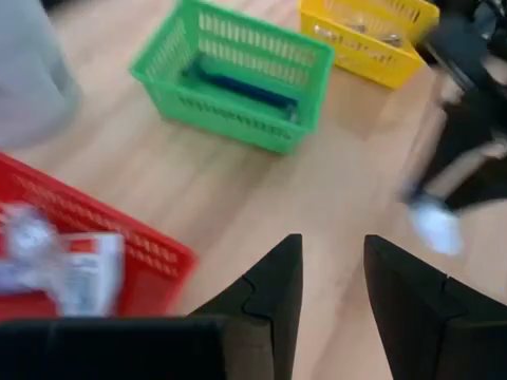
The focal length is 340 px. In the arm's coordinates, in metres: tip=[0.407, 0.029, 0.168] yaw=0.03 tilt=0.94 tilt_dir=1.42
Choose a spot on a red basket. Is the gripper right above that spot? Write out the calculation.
Red basket: pixel (1, 181)
Where the gripper would land: (262, 341)
Offset right in the image ≈ -0.179 m
Offset up in the image ≈ 0.080 m
Image right, in the arm's axes = (cos(yaw), sin(yaw)) = (cos(0.03), sin(0.03)) = (1.000, 0.030)
Image up, in the arm's axes = (-sin(yaw), cos(yaw)) = (-0.030, 1.000)
Move = offset right · image right + offset up · image up = -0.179 · (1.000, 0.030) + 0.080 · (-0.030, 1.000) = (-0.181, 0.075) m
Target = tip + move = (0.407, 0.029) + (-0.181, 0.075) = (0.226, 0.104) m
Distance to move = √((-0.181)² + 0.075²) = 0.196 m
Lined up (within 0.02 m)? 0.196 ≥ 0.02, so no
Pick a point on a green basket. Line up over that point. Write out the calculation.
Green basket: pixel (248, 51)
Where the gripper would land: (262, 341)
Offset right in the image ≈ -0.037 m
Offset up in the image ≈ 0.260 m
Image right, in the arm's axes = (cos(yaw), sin(yaw)) = (cos(0.03), sin(0.03)) = (1.000, 0.030)
Image up, in the arm's axes = (-sin(yaw), cos(yaw)) = (-0.030, 1.000)
Move = offset right · image right + offset up · image up = -0.037 · (1.000, 0.030) + 0.260 · (-0.030, 1.000) = (-0.045, 0.259) m
Target = tip + move = (0.407, 0.029) + (-0.045, 0.259) = (0.362, 0.288) m
Distance to move = √((-0.045)² + 0.259²) = 0.263 m
Already lined up (within 0.02 m)? 0.263 ≥ 0.02, so no
